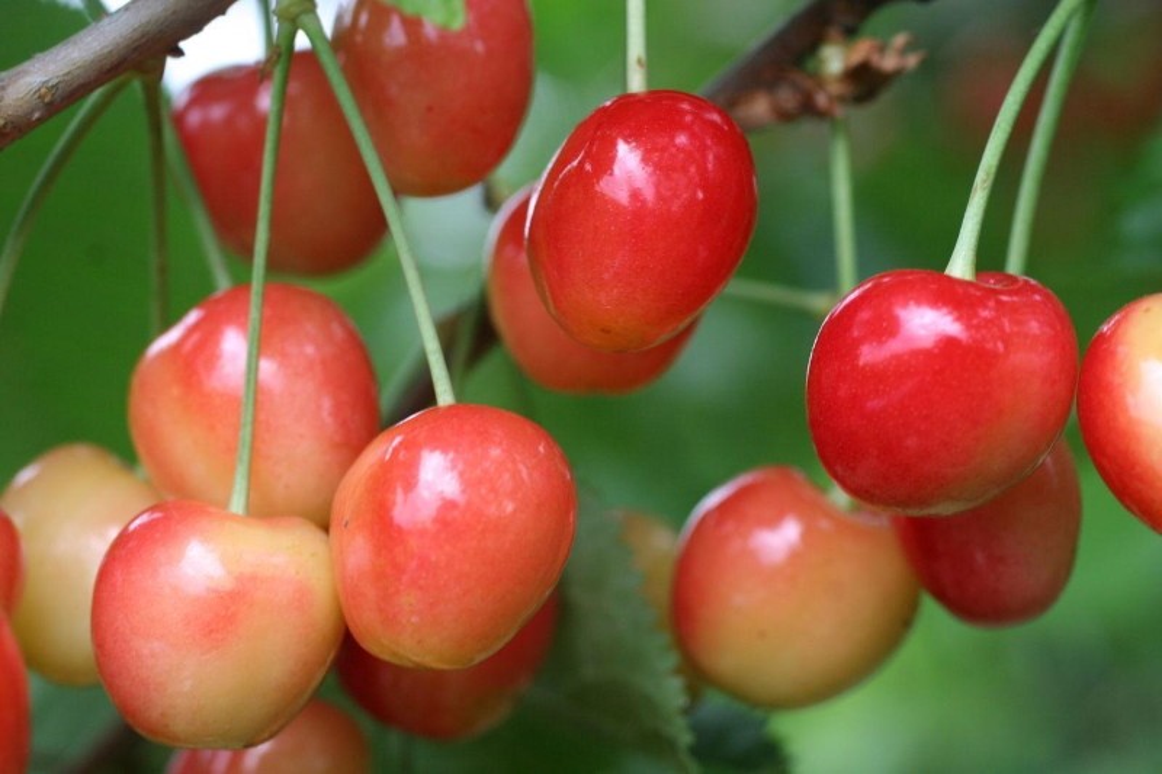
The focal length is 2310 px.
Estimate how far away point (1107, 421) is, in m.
0.186
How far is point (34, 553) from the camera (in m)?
0.209
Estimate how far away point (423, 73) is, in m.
0.210
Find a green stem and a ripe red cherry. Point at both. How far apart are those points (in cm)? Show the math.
Green stem: pixel (260, 275), depth ≈ 19.6 cm
Ripe red cherry: pixel (940, 387), depth ≈ 18.4 cm
Difference in the image plane ≈ 5.7 cm
Depth difference = 19.6 - 18.4 = 1.2 cm
Straight-line distance = sqrt(difference in the image plane^2 + depth difference^2) = sqrt(5.7^2 + 1.2^2) = 5.8 cm
